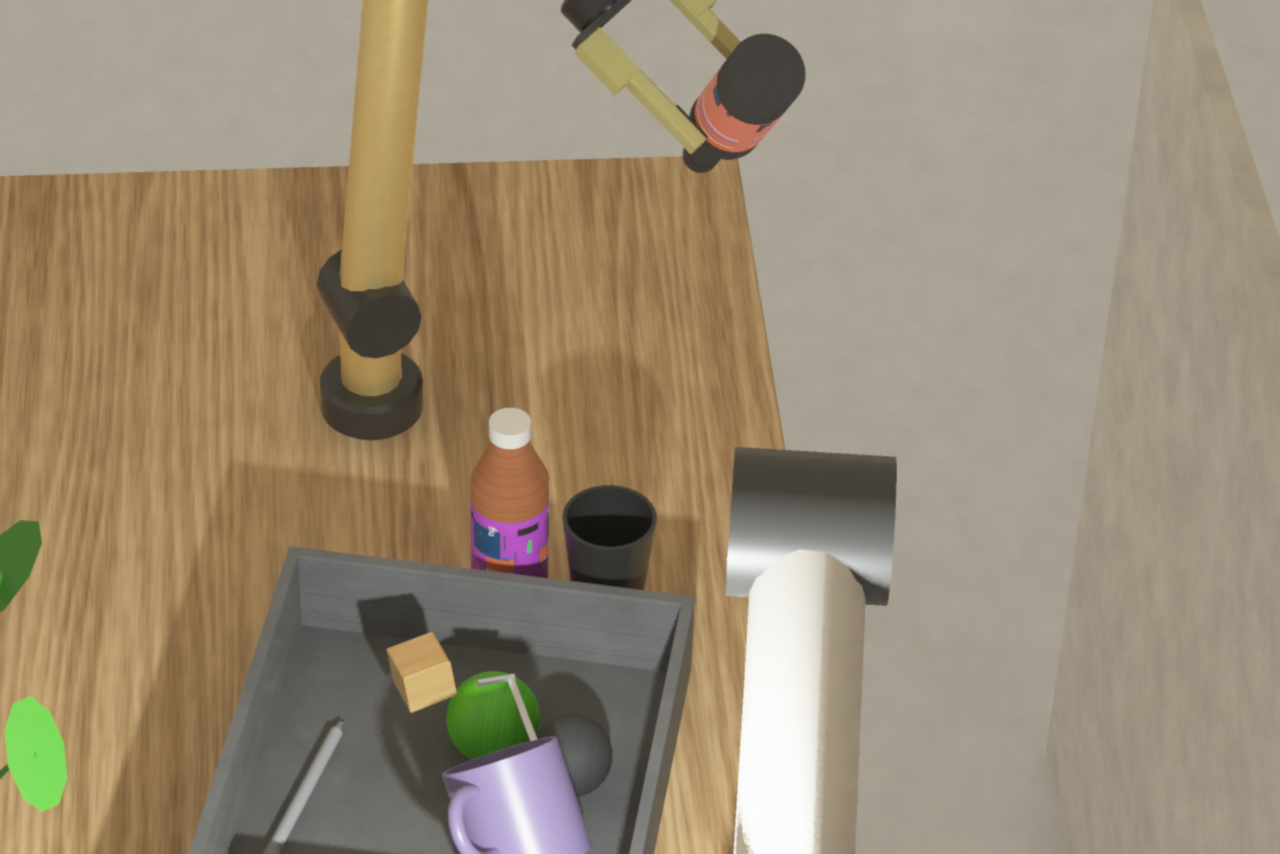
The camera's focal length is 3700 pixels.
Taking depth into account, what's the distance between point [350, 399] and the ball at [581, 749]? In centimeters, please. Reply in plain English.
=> Best guess: 43 cm.
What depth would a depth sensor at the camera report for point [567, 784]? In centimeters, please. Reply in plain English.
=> 249 cm, roughly.
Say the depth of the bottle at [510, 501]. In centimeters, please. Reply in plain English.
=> The camera is 267 cm from the bottle at [510, 501].
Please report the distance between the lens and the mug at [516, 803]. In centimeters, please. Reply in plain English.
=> Maybe 247 cm.
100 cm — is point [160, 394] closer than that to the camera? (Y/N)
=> N
